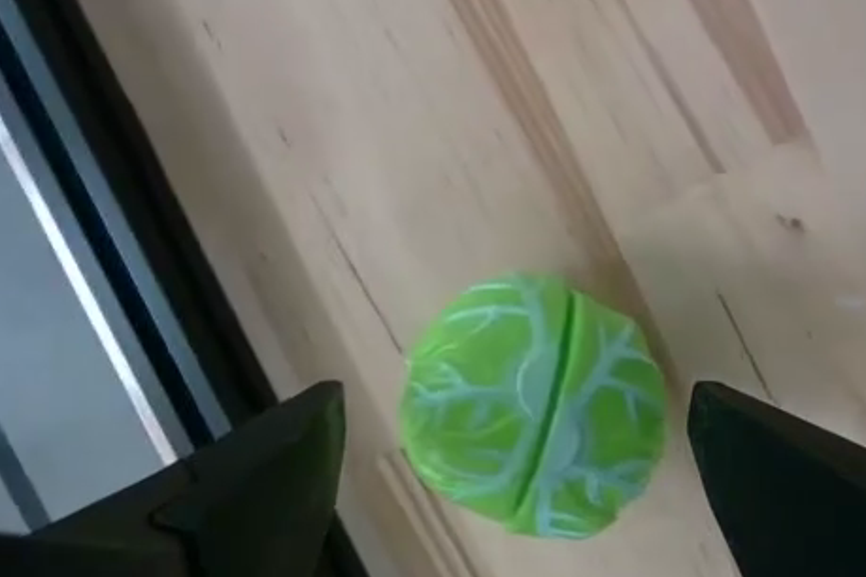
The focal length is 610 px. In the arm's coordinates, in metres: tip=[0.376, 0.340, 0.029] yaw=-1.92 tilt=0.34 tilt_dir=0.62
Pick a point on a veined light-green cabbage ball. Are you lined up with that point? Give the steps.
Veined light-green cabbage ball: pixel (532, 404)
Spot straight below the gripper: (532, 414)
Offset right in the image ≈ 0.001 m
Offset up in the image ≈ 0.004 m
Image right, in the arm's axes = (cos(yaw), sin(yaw)) = (cos(-1.92), sin(-1.92)) = (-0.342, -0.940)
Image up, in the arm's axes = (-sin(yaw), cos(yaw)) = (0.940, -0.342)
Move = offset right · image right + offset up · image up = 0.001 · (-0.342, -0.940) + 0.004 · (0.940, -0.342) = (0.003, -0.002) m
Target = tip + move = (0.376, 0.340) + (0.003, -0.002) = (0.379, 0.338) m
Distance to move = √(0.003² + (-0.002)²) = 0.004 m
Lined up (within 0.02 m)? 0.004 < 0.02, so yes
